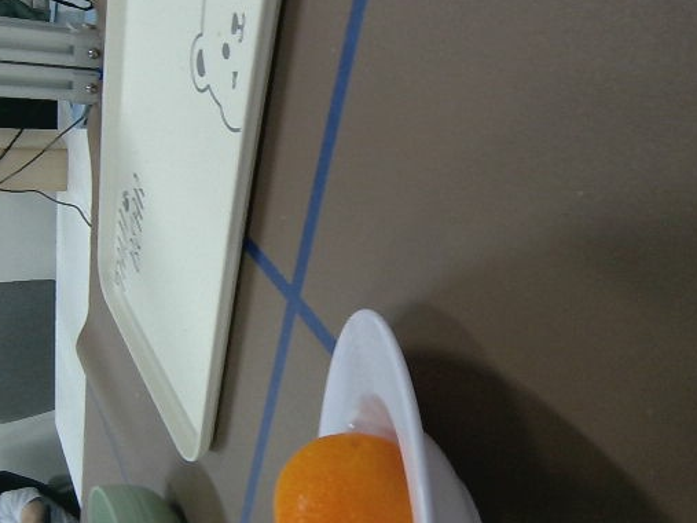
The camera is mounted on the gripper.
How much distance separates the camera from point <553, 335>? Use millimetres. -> roughly 200 mm
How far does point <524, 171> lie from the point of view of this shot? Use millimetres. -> roughly 203 mm
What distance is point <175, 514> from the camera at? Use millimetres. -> roughly 536 mm
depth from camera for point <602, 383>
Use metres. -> roughly 0.186 m
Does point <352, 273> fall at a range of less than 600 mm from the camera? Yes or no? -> yes
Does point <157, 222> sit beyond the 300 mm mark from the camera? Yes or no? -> yes
